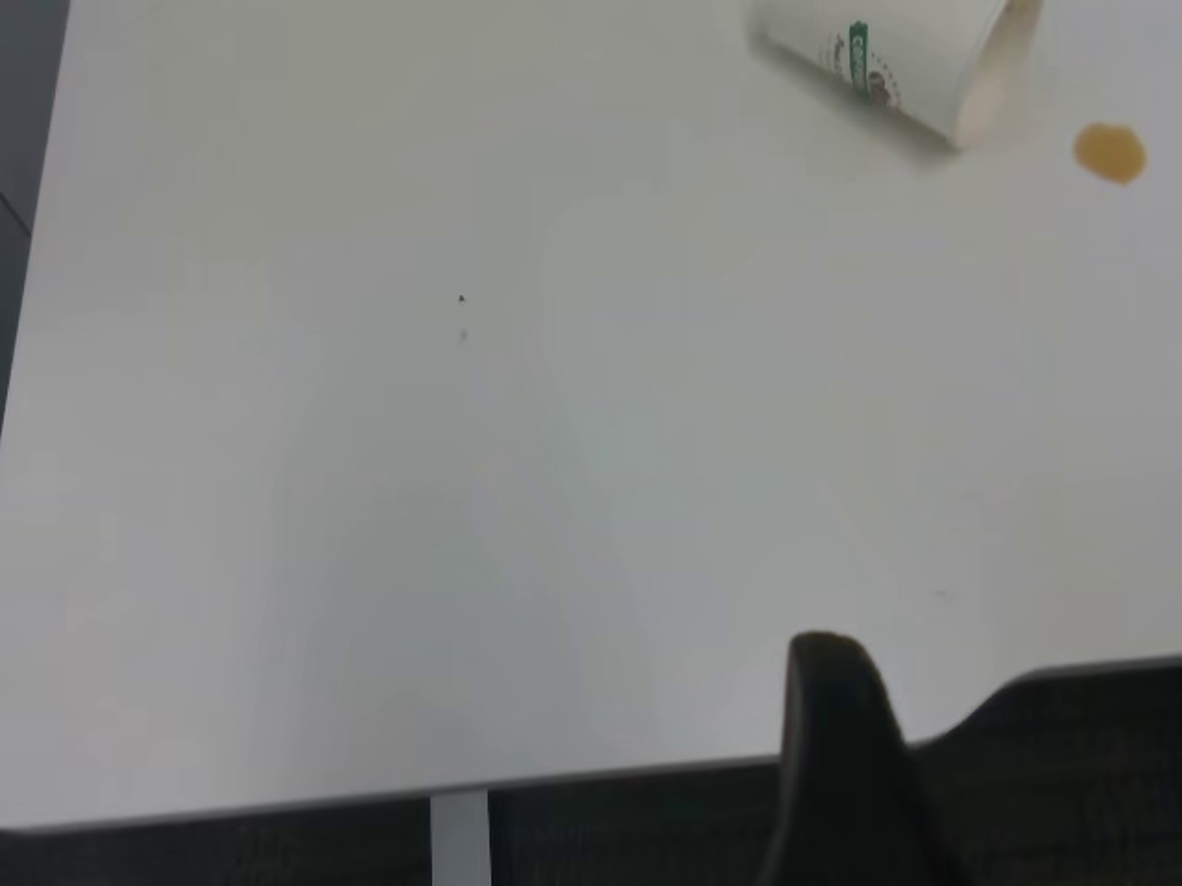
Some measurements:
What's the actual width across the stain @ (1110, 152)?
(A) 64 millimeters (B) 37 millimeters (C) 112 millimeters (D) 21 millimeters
B
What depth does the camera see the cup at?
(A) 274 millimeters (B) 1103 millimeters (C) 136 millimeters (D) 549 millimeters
D
